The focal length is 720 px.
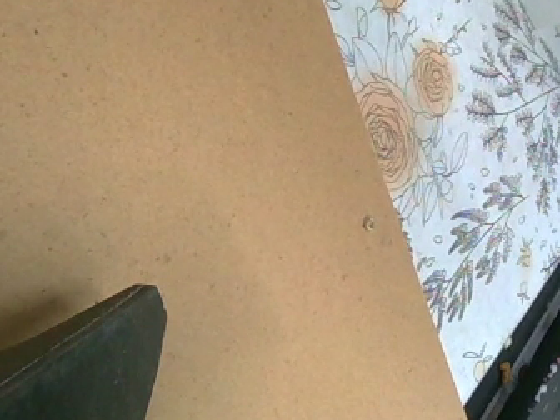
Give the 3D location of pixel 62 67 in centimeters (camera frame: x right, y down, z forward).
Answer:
(-4.6, -3.1, 16.3)

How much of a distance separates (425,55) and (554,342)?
0.503 ft

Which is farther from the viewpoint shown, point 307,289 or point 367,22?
point 367,22

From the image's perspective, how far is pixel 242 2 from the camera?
7.87 inches

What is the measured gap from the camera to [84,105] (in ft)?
0.545

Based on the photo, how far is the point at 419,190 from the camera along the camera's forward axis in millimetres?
257

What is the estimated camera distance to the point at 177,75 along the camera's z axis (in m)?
0.184

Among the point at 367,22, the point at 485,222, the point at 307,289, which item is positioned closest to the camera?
the point at 307,289

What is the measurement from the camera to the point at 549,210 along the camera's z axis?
0.333 metres

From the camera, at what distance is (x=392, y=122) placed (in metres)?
0.249

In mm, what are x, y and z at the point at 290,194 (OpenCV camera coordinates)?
(4, -5, 208)

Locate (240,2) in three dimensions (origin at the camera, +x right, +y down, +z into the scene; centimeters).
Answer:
(-1.0, -5.7, 20.0)

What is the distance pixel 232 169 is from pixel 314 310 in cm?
4.8

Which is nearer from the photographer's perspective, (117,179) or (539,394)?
(117,179)

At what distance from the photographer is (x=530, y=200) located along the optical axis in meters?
0.320

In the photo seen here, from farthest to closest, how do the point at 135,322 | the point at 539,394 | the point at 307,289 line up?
the point at 539,394 → the point at 307,289 → the point at 135,322

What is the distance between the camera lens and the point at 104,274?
0.546 ft

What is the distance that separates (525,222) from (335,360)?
5.66 inches

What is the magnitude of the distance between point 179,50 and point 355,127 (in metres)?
0.068

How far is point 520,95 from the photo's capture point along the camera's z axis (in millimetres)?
321

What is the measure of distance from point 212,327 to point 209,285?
0.035 ft

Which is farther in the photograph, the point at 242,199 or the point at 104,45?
the point at 242,199

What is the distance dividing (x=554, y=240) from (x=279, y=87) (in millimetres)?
191
